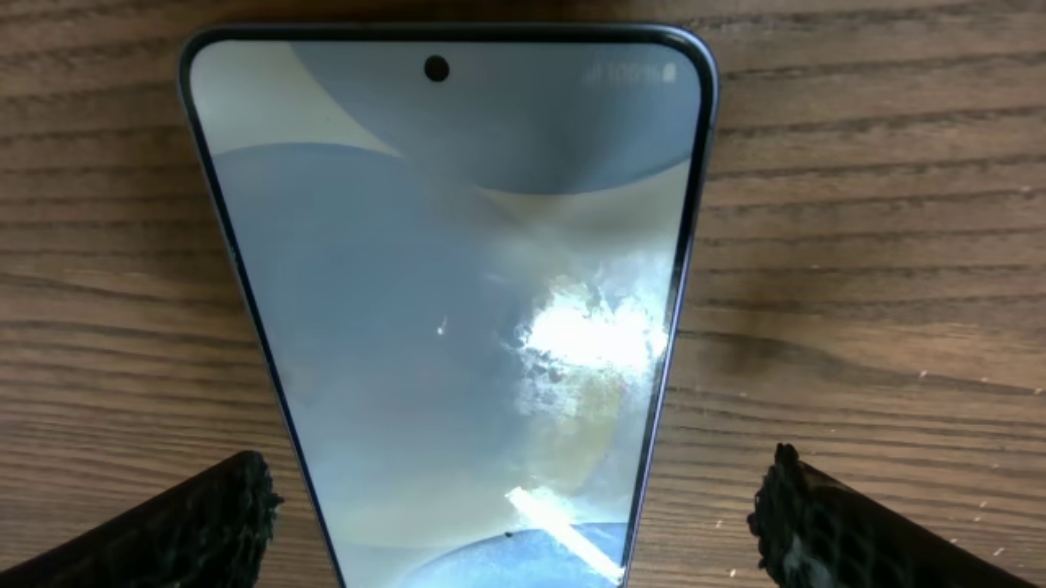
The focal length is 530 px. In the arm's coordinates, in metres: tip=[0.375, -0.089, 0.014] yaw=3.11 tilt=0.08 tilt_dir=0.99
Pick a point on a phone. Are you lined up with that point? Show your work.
Phone: at (515, 523)
Going straight down, the gripper lands at: (523, 430)
Offset right in the picture: about -0.002 m
Offset up in the picture: about -0.030 m
Picture right, in the arm's axes = (cos(yaw), sin(yaw)) = (cos(3.11), sin(3.11)) = (-1.000, 0.032)
Picture up, in the arm's axes = (-sin(yaw), cos(yaw)) = (-0.032, -1.000)
Move = offset right * picture right + offset up * picture up = -0.002 * (-1.000, 0.032) + (-0.030) * (-0.032, -1.000) = (0.003, 0.030) m
Target = tip + move = (0.375, -0.089) + (0.003, 0.030) = (0.378, -0.059) m
Length of the move = sqrt(0.003^2 + 0.030^2) = 0.030 m
Lined up (within 0.02 m)? 0.030 >= 0.02, so no
